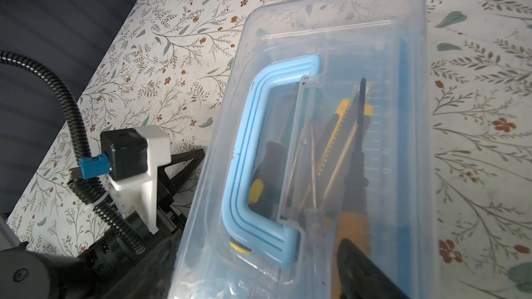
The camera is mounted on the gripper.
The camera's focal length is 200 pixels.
In this image, how far are the gripper's fingertips from the blue handle at (287, 70), in inches?
4.6 inches
